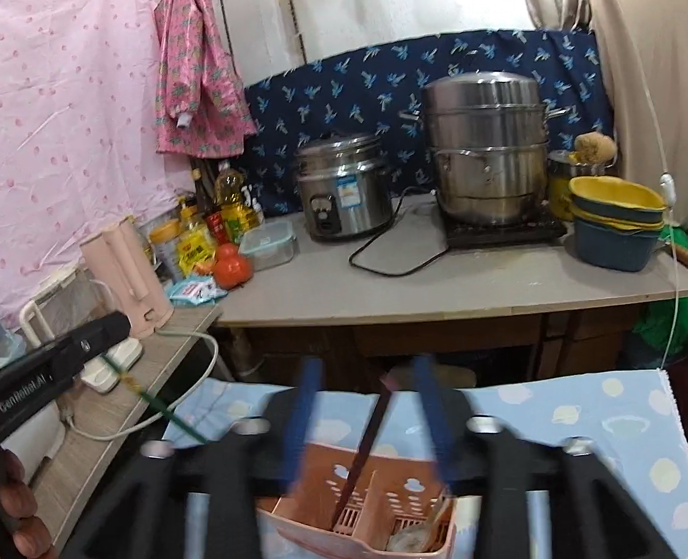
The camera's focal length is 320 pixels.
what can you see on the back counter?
rice cooker, steamer pot, black cooktop, stacked basins, bottles, clear plastic container

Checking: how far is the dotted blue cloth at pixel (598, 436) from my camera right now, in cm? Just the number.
25.0

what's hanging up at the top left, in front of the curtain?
it's a pink patterned piece of clothing with sleeves.

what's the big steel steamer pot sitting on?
a black cooktop

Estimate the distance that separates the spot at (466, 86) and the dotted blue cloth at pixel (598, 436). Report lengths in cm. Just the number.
60.1

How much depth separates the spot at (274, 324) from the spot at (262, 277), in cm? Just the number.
16.4

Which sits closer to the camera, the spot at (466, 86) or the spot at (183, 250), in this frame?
spot at (466, 86)

